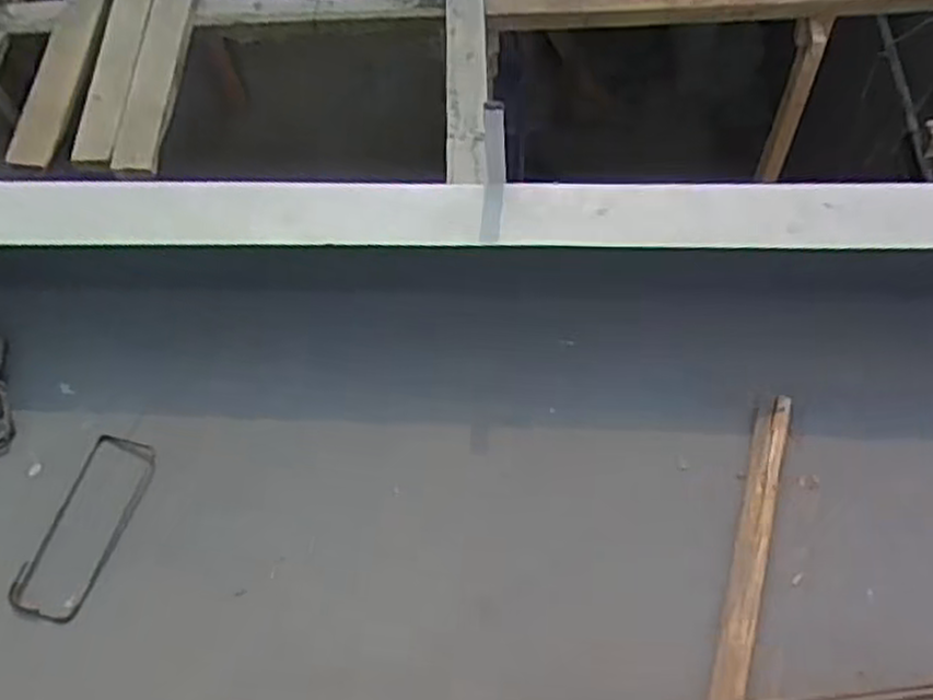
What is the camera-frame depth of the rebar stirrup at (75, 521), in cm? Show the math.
Edge pixels: (137, 442), (32, 618)
True span across the view: about 33.5 cm
Span in pixels = sqrt((137 - 32)^2 + (618 - 442)^2) = 205 px
Focal length: about 830 px
Depth = focal length * true span / span in pixels = 830 * 33.5 / 205 = 135.6 cm
